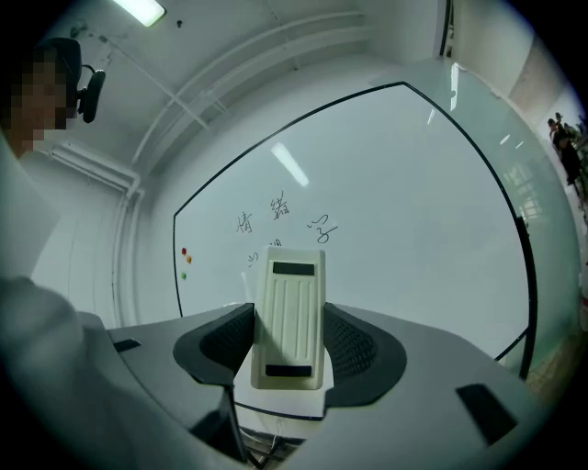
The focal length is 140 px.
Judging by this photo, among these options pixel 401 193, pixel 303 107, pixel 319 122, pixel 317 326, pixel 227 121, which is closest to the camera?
pixel 317 326

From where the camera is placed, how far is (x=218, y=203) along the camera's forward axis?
456 mm

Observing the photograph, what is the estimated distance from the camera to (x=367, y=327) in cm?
6.3

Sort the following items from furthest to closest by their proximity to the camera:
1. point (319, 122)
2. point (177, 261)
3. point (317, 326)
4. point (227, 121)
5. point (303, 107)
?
point (227, 121), point (303, 107), point (177, 261), point (319, 122), point (317, 326)

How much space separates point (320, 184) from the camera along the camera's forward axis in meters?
0.315

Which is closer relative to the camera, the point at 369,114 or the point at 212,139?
the point at 369,114

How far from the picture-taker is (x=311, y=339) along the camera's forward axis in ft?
0.308

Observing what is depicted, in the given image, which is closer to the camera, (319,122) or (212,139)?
(319,122)

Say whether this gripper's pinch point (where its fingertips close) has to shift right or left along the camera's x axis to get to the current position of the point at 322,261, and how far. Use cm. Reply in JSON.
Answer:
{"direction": "right", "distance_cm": 3.0}

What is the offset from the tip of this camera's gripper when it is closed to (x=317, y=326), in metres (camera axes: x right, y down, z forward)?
(0.026, 0.020, -0.010)

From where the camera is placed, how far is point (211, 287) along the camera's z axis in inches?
15.83

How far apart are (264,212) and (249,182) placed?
0.129 metres

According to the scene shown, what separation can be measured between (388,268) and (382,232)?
71mm

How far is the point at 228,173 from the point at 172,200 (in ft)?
4.802

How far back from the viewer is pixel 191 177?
121.0 cm

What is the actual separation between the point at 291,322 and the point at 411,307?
259 mm

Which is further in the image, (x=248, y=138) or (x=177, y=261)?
(x=248, y=138)

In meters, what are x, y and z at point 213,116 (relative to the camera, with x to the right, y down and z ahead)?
(-1.092, -1.617, 1.381)

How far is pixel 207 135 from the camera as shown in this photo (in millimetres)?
1331

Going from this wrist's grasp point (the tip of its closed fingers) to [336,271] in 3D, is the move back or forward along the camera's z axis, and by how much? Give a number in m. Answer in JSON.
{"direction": "forward", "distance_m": 0.163}

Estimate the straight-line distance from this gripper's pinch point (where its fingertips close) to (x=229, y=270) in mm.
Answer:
335

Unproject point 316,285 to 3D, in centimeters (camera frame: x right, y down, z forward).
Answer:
(1.8, 4.0, 10.3)

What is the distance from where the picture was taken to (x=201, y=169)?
3.813 ft

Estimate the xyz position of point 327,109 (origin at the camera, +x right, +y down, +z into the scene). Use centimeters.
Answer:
(10.8, -39.7, 34.4)

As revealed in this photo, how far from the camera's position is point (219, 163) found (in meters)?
1.061

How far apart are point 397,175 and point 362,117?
213mm

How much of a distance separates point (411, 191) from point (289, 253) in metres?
0.300
